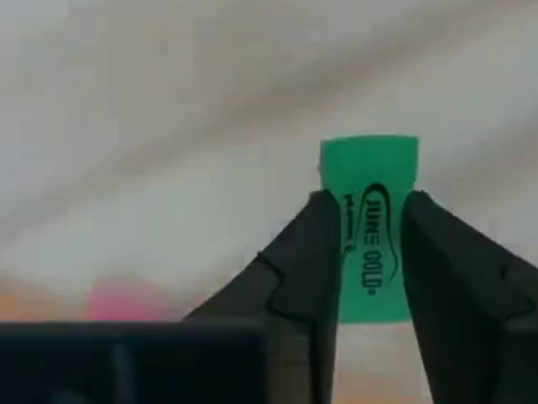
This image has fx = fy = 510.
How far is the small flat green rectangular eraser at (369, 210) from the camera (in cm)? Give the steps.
Real size ~ 3.9 cm
Edges: (369, 136), (369, 322)
Apparent size = 322 - 136 = 186 px
Distance = focal length * real size / apparent size = 510 * 3.9 / 186 = 10.7 cm
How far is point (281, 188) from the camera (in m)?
0.166
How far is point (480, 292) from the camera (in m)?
0.064
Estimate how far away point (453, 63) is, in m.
0.166
